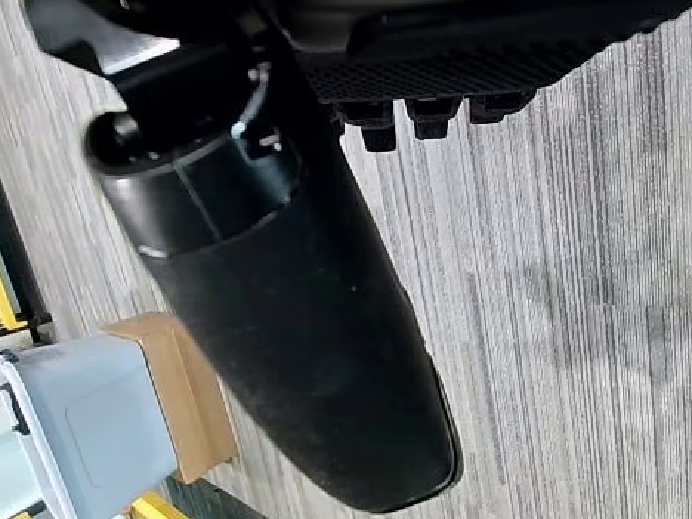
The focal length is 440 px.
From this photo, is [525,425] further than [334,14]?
Yes

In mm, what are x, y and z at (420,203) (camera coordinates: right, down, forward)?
(134, -101, 789)

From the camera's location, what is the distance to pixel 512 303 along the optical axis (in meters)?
0.714

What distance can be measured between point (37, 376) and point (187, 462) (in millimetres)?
509

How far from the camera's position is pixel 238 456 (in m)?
1.595

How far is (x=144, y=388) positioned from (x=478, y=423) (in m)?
1.018

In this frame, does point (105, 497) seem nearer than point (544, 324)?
No

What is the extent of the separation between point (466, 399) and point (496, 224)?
0.349 m

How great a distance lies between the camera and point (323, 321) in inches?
2.91

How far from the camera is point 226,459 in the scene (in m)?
1.561

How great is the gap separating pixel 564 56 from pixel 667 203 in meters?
0.604

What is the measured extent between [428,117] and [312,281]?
67mm

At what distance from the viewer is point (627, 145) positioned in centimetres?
54.7

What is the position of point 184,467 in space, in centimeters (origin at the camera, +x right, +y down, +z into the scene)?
(-50.2, 65.2, 145.9)

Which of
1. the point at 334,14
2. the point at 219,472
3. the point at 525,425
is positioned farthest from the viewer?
the point at 219,472

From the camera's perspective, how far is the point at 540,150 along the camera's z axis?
24.52 inches

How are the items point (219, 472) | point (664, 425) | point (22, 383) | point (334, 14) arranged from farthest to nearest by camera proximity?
point (219, 472) > point (22, 383) > point (664, 425) > point (334, 14)

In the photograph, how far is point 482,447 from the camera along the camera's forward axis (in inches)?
32.59

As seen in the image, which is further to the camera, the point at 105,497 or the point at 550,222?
the point at 105,497

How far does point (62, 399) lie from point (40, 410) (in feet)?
0.168

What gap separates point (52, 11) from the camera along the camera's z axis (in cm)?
5.4

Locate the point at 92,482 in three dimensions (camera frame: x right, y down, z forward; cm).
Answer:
(-67.6, 59.9, 127.2)

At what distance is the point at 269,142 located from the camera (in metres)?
0.060
